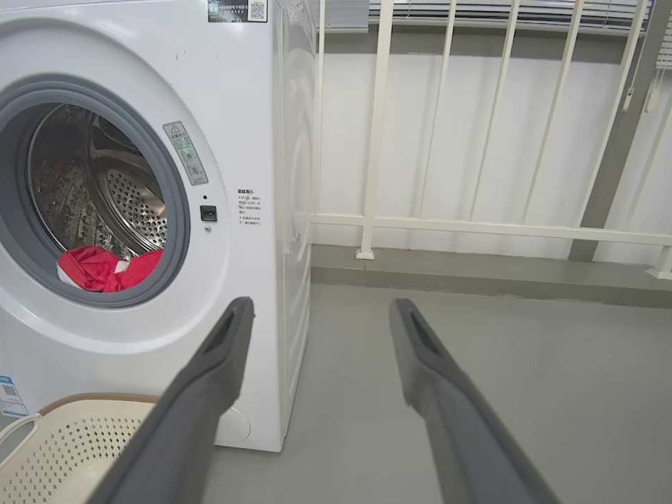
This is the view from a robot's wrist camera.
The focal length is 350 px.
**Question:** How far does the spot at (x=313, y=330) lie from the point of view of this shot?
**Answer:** about 1.020 meters

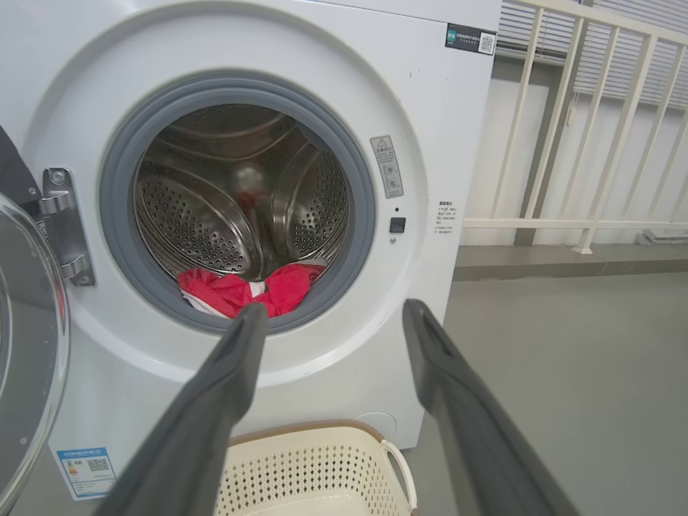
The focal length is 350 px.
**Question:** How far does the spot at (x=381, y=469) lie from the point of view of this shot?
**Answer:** about 0.514 meters

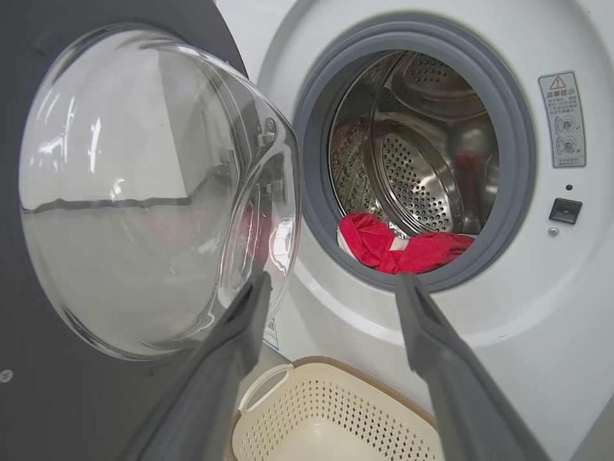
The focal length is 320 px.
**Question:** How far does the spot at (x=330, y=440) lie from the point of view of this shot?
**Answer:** about 0.531 meters

